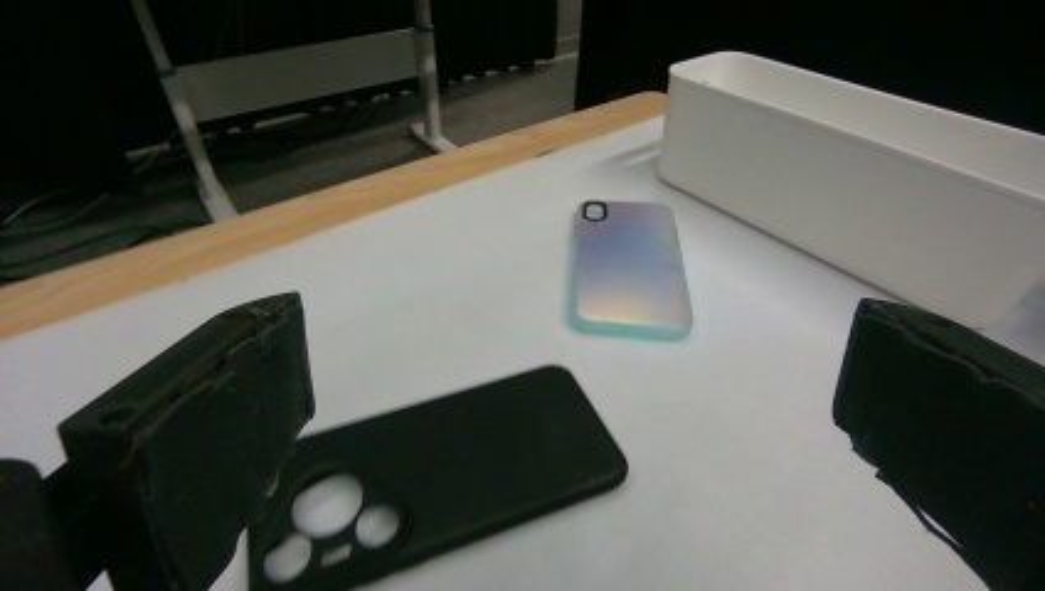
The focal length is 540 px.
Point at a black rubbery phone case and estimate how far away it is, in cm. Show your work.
Pixel: (481, 459)
Endpoints: (249, 535), (604, 429)
Size in pixels = √((604 − 249)² + (535 − 429)²) = 370 px
True size ≈ 15.9 cm
Distance = focal length × true size ÷ size in pixels = 540 × 15.9 ÷ 370 = 23.2 cm
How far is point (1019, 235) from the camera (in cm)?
28.8
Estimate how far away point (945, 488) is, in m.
0.06
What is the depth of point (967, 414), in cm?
5.9
